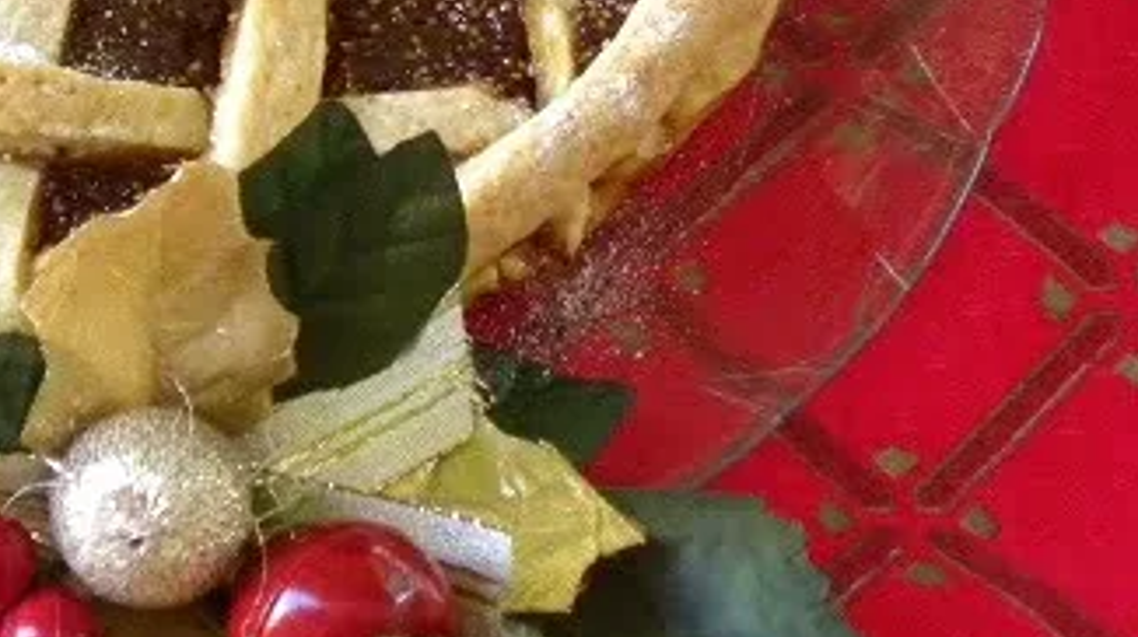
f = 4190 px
Estimate the distance that separates the silver glitter ball ornament at (152,509) and the surface at (1,526). Give it in cm.
Answer: 1.9 centimeters
What depth would a depth sensor at the camera report for the silver glitter ball ornament at (152,509)?
a. 50.9 centimeters
b. 26.5 centimeters
Answer: a
What's the length of the vector from the surface at (320,1) to the surface at (554,131)?
a. 1.0 centimeters
b. 7.2 centimeters
c. 3.7 centimeters
d. 1.9 centimeters
Answer: c
